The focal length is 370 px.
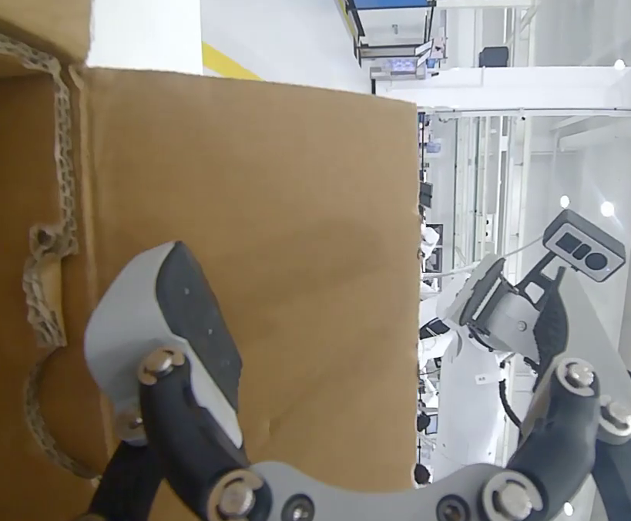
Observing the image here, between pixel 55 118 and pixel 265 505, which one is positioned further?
pixel 55 118

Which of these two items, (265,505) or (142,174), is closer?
(265,505)

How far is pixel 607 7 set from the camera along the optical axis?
12.467 feet

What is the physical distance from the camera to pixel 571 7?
4.238 meters

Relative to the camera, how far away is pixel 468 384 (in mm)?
392

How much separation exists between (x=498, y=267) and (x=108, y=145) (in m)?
0.237

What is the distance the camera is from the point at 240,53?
199.6 cm

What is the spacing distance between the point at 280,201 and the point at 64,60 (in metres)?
0.082

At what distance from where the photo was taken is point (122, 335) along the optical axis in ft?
0.286

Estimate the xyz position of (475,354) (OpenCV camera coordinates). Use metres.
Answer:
(0.171, 0.102, 0.376)

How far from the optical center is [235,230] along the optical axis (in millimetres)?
148

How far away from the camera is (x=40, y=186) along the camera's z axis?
0.435 feet

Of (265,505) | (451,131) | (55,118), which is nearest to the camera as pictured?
(265,505)

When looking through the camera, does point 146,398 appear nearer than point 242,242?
Yes

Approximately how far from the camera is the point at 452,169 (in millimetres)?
6027

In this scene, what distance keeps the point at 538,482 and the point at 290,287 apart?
0.365 feet

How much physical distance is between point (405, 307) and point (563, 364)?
0.291 ft

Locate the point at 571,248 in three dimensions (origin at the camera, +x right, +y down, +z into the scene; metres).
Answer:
(0.224, -0.010, 0.292)

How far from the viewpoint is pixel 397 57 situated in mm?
5169

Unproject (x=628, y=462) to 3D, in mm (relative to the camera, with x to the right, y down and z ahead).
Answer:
(62, 41, 63)

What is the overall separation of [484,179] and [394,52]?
245.8cm

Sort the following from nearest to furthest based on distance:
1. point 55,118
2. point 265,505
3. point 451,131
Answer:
1. point 265,505
2. point 55,118
3. point 451,131

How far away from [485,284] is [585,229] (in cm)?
11.7
